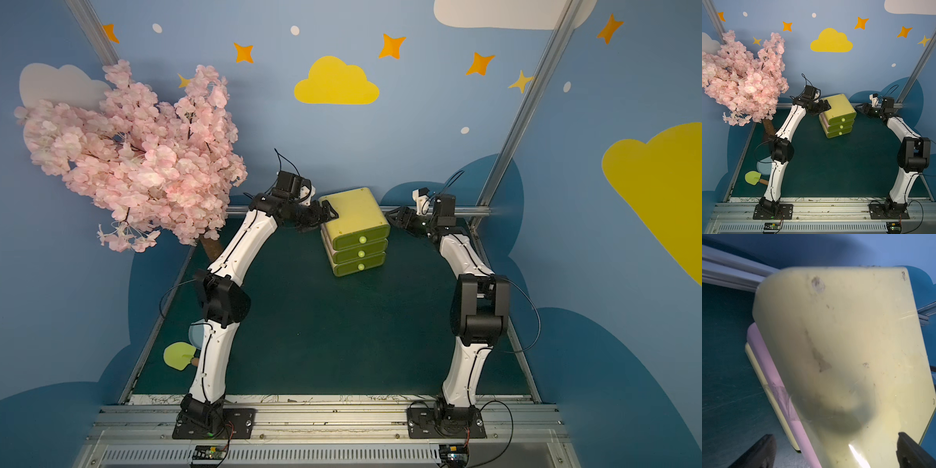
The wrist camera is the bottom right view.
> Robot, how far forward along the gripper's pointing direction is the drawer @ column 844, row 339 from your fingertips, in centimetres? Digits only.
3.1
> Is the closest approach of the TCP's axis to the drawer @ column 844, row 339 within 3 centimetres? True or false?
False
